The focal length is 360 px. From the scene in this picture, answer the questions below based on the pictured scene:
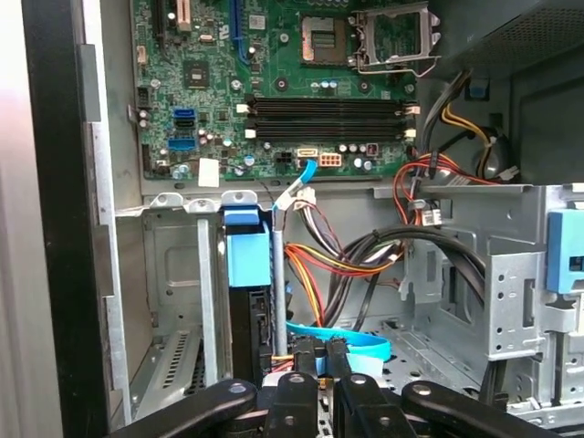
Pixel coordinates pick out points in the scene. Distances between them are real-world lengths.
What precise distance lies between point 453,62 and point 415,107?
0.047 metres

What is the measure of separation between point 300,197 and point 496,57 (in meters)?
0.201

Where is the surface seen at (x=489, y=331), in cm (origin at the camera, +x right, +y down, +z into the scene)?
(11.2, 6.1, 20.2)

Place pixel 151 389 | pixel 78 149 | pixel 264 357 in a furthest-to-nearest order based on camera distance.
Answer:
1. pixel 151 389
2. pixel 264 357
3. pixel 78 149

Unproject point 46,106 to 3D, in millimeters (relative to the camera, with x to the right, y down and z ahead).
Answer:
(-99, -47, 144)

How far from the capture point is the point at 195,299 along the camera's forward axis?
0.332 m

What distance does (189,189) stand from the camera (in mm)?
317

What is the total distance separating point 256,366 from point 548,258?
173mm

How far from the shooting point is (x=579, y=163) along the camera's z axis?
0.971ft

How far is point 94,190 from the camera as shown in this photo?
155mm

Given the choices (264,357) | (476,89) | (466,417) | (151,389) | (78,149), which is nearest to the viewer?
(466,417)

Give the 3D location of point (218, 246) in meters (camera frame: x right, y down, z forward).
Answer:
(-0.038, 0.012, 0.188)

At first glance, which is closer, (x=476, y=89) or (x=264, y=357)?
(x=264, y=357)

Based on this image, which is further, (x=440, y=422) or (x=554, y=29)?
(x=554, y=29)

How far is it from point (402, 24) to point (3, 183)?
375 millimetres

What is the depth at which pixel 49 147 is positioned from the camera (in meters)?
0.146

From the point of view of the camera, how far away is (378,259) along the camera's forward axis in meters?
0.305

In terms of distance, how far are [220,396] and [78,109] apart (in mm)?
125

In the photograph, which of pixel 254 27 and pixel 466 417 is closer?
pixel 466 417

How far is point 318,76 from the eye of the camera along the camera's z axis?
0.319m

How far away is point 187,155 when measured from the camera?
1.002ft

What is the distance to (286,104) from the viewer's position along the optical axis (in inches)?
12.27

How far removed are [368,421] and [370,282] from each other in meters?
0.271
